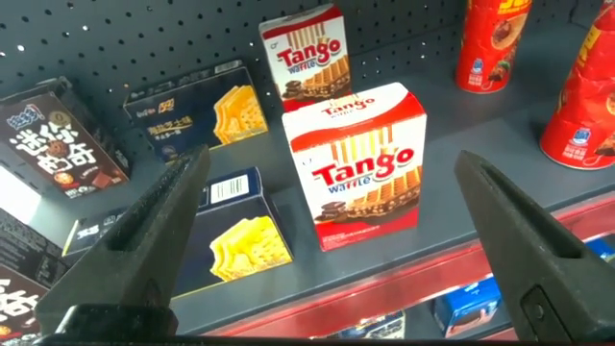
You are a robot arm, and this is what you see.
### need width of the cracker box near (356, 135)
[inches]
3.8 in

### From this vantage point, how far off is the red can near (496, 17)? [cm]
36.7 cm

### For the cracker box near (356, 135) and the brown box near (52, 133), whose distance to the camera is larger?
the brown box

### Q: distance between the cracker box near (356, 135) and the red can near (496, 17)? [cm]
28.0 cm

